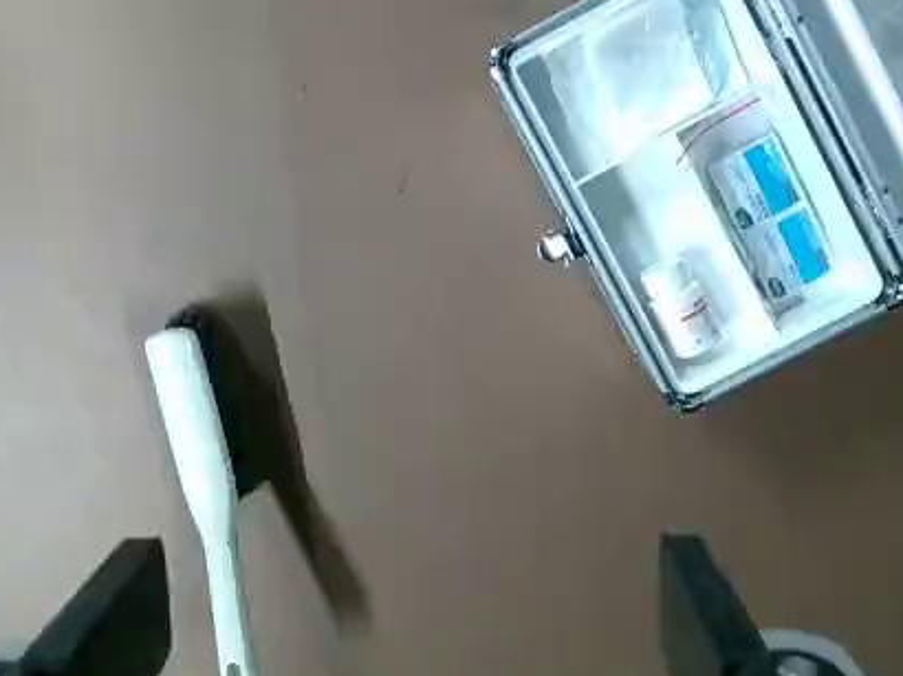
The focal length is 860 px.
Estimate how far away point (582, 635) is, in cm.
65.4
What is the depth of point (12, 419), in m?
0.655
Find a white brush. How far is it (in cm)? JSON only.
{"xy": [172, 351], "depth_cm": 60.1}
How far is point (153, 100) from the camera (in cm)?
62.5
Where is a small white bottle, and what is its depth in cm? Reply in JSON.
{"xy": [677, 296], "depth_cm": 52.5}
